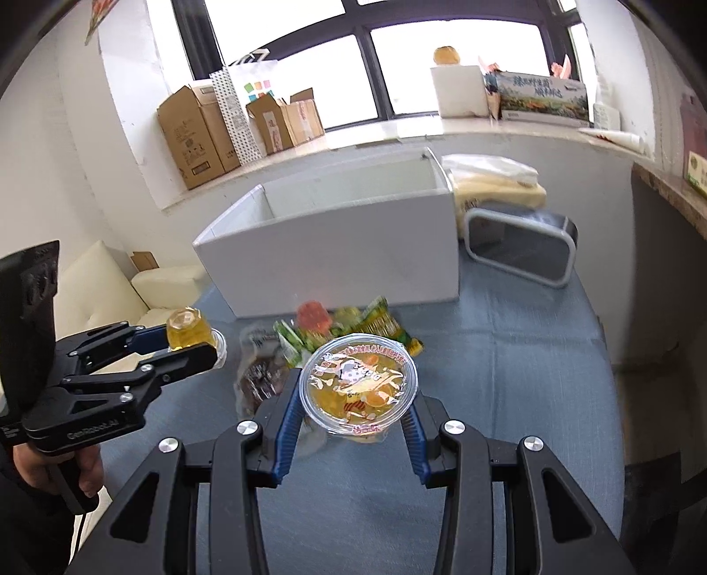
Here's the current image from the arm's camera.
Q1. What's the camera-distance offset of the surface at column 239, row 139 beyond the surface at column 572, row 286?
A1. 21.2 in

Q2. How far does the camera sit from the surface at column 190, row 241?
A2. 32.5 in

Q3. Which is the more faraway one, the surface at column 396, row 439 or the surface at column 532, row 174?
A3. The surface at column 532, row 174

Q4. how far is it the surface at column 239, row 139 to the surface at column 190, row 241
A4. 15.9 in

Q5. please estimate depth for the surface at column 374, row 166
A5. 14.6 in

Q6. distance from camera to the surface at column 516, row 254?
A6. 10.2 in

